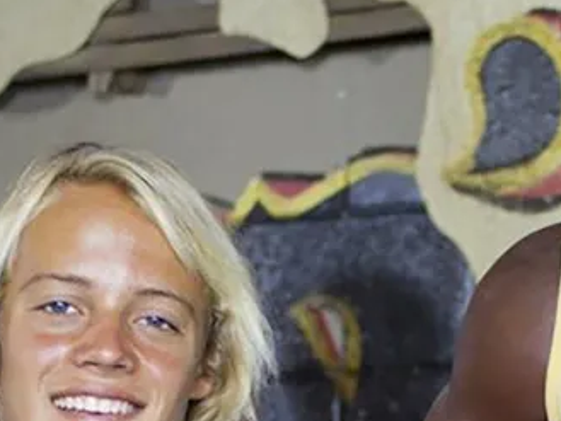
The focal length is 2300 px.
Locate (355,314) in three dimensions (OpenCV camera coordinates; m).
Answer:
(0.10, 0.14, 3.17)

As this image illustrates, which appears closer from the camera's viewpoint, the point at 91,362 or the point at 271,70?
the point at 91,362

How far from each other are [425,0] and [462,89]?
0.43 feet

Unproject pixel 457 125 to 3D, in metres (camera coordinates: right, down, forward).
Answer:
(0.24, -0.11, 3.08)

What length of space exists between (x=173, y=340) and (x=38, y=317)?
98 mm

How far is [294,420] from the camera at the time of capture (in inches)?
127

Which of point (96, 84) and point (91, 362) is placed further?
point (96, 84)

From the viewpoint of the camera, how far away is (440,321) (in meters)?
3.09

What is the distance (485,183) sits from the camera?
3054mm

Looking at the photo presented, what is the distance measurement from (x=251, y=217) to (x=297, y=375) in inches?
9.3

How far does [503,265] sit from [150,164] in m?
0.54

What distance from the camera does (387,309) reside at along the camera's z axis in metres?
3.14

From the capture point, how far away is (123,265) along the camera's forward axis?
164 cm

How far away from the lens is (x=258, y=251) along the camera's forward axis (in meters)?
3.27

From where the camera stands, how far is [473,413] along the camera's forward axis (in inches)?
83.9

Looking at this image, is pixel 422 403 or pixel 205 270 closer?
pixel 205 270

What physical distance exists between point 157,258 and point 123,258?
26 millimetres

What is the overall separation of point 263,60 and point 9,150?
47cm

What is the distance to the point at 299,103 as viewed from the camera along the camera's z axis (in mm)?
3247

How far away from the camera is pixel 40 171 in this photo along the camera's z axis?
5.54 feet

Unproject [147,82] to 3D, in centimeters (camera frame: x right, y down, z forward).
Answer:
(-20, -19, 340)
